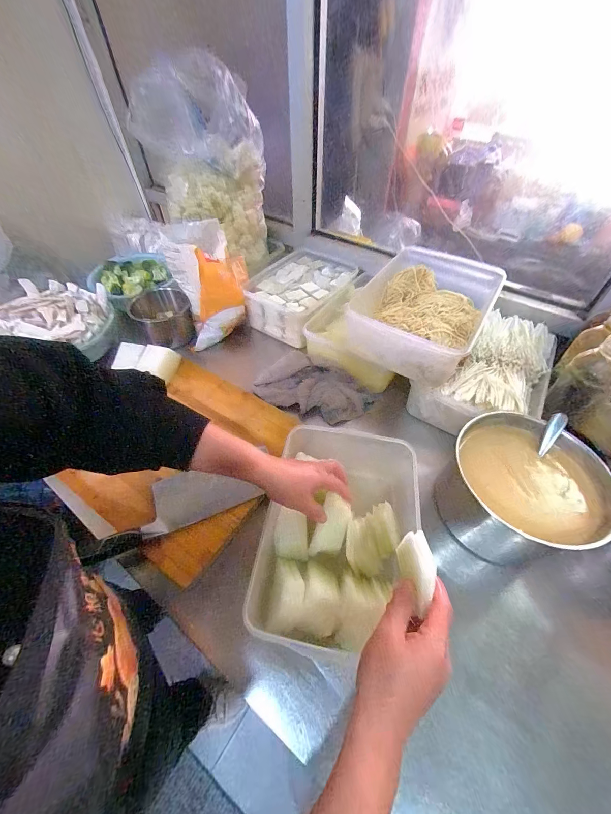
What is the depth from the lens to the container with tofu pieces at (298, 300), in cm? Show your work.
Edges: (326, 256), (266, 335)
True size across the view ≈ 25.1 cm
Size in the image = √((326 − 266)² + (335 − 256)²) = 99 px
Focal length ≈ 310 px
Distance = focal length × true size / size in the image = 310 × 25.1 / 99 = 78.6 cm
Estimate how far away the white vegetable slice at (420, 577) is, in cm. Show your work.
Edges: (404, 536), (430, 604)
True size across the view ≈ 7.1 cm
Size in the image = √((430 − 404)² + (604 − 536)²) = 73 px
Distance = focal length × true size / size in the image = 310 × 7.1 / 73 = 30.2 cm
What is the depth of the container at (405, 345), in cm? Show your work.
Edges: (446, 254), (387, 371)
True size across the view ≈ 26.5 cm
Size in the image = √((446 − 387)² + (371 − 254)²) = 131 px
Distance = focal length × true size / size in the image = 310 × 26.5 / 131 = 62.7 cm
